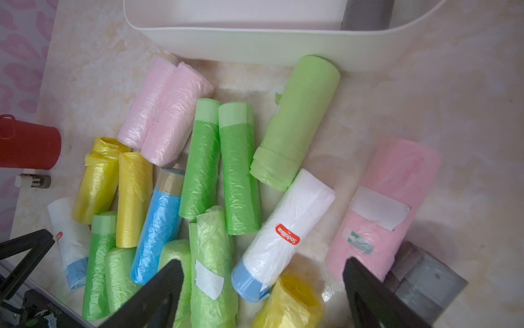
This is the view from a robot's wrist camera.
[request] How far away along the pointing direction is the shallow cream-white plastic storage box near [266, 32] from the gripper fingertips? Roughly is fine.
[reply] About 15 centimetres.
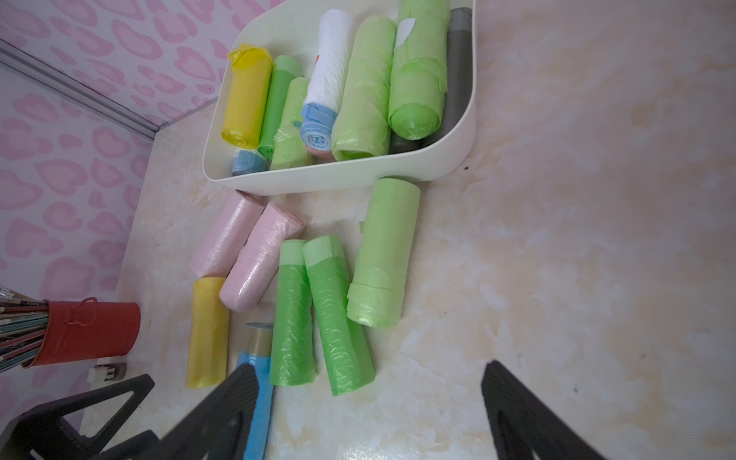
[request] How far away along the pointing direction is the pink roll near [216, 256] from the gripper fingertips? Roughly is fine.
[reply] About 24 centimetres.
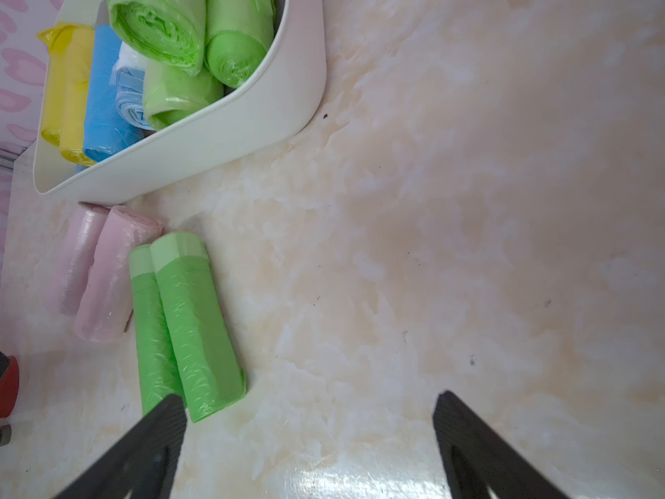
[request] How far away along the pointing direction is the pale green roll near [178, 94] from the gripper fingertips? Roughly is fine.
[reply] About 16 centimetres.
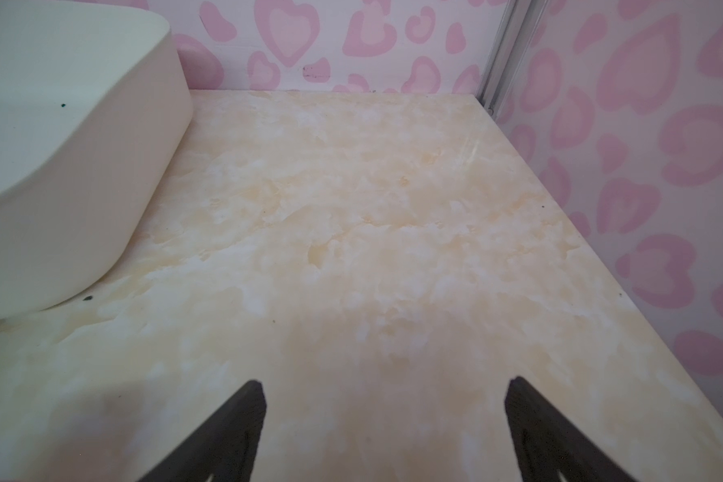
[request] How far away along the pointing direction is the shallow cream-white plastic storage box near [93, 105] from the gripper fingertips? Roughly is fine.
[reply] About 11 centimetres.
